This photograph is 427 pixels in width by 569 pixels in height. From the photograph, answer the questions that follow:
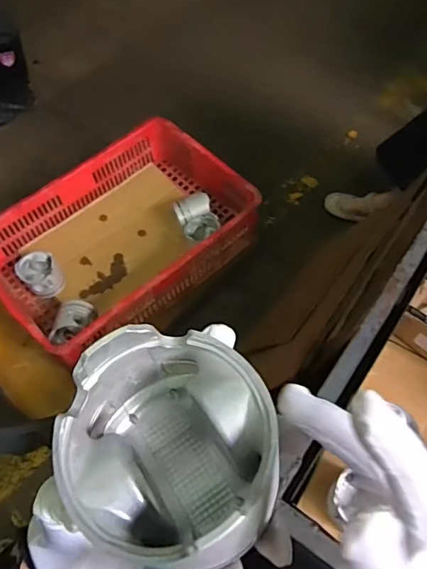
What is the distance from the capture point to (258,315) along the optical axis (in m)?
1.372

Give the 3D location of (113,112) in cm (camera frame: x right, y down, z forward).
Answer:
(-41.7, -71.7, 199.8)

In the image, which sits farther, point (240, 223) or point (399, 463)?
point (240, 223)

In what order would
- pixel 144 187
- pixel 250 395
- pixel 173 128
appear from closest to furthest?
pixel 250 395, pixel 173 128, pixel 144 187

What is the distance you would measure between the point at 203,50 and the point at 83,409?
2.510 m

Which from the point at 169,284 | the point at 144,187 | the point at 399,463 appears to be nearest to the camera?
the point at 399,463

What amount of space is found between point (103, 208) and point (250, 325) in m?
0.528

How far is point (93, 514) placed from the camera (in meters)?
0.188

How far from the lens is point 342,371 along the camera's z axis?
0.521 metres

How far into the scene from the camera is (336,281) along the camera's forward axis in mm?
1027

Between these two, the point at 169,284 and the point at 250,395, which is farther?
the point at 169,284

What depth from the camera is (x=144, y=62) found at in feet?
7.349

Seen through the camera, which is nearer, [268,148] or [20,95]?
[20,95]

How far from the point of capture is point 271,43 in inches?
100.77

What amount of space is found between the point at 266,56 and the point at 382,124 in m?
0.917

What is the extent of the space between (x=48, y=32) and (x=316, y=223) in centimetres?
166.3

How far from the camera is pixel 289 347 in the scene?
96.3cm

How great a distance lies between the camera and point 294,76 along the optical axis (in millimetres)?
2300

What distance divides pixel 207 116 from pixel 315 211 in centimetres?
92.2

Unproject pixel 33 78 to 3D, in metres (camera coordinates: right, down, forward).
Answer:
(-0.762, -0.871, 2.025)

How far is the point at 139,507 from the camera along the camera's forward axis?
0.638 feet

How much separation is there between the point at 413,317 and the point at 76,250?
84.4 cm

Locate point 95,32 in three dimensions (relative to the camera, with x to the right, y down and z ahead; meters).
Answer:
(-0.569, -1.212, 2.296)
